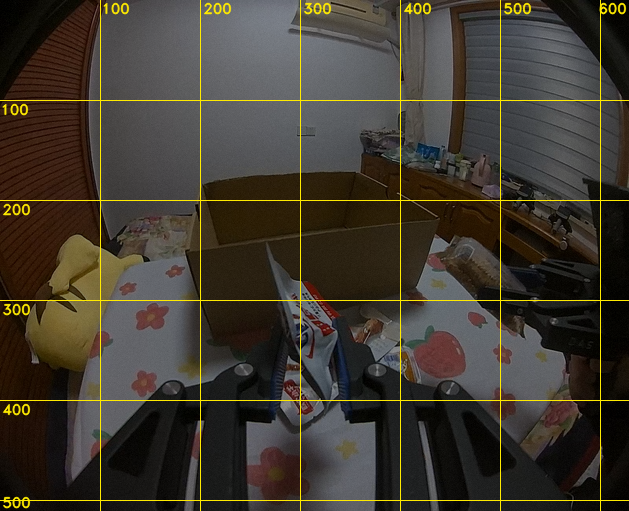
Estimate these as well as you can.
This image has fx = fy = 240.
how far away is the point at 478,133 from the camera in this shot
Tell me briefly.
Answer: I'd estimate 136.3 centimetres.
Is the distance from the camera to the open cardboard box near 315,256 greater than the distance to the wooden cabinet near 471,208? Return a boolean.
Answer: false
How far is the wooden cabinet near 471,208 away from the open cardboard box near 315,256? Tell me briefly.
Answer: Best guess: 137.7 centimetres.
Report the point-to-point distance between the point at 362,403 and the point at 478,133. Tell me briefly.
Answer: Looks like 210.1 centimetres.
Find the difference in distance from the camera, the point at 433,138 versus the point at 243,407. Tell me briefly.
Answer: by 168.0 centimetres
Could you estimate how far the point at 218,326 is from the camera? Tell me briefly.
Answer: Close to 25.5 centimetres.
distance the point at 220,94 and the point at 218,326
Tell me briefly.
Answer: Straight line: 196.1 centimetres.
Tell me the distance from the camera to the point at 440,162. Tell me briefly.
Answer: The depth is 161.1 centimetres.
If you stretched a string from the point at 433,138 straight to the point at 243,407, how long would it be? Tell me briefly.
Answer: 230.0 centimetres
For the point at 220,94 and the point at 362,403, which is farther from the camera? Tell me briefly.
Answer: The farther one is the point at 220,94.
